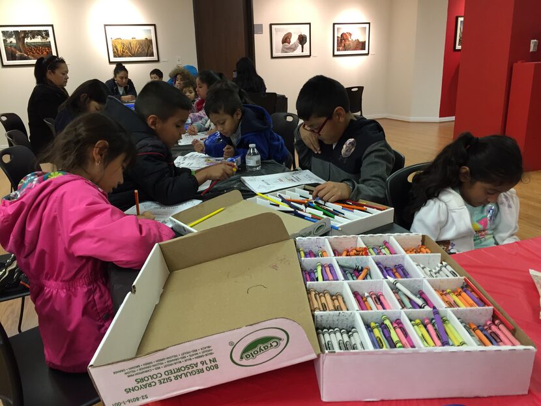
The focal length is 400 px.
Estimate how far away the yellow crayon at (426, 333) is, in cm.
62.8
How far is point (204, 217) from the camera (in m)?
1.219
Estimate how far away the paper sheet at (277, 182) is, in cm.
167.0
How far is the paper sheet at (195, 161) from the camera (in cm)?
239.5
